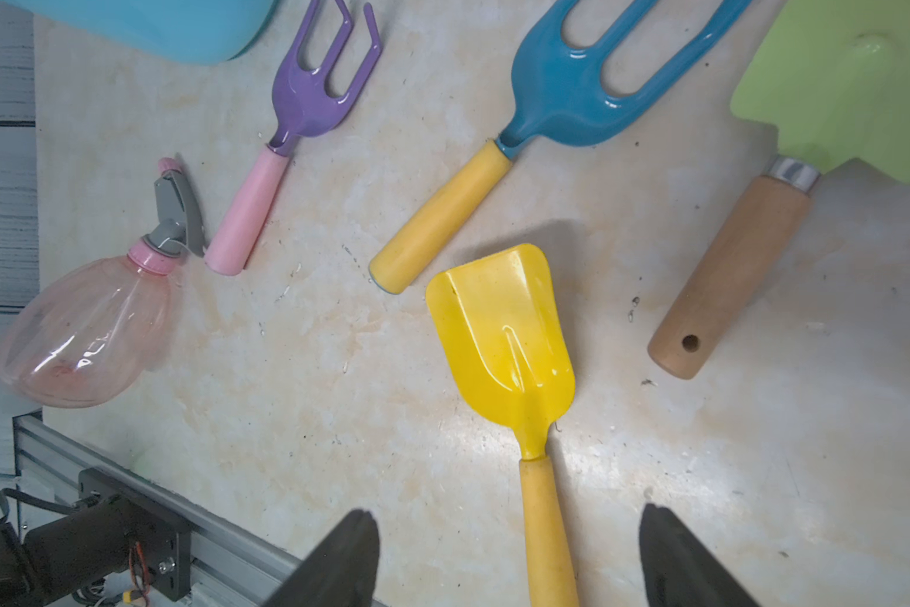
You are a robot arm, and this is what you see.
**Question:** What two moves in the plane perpendicular to the gripper's axis would put the TCP in line with the green wooden-handled trowel seen at (868, 68), in cm?
**Answer:** Right by 12.6 centimeters, then up by 9.1 centimeters

**Question:** The green wooden-handled trowel seen at (868, 68) — depth, in cm?
**Answer:** About 14.0 centimeters

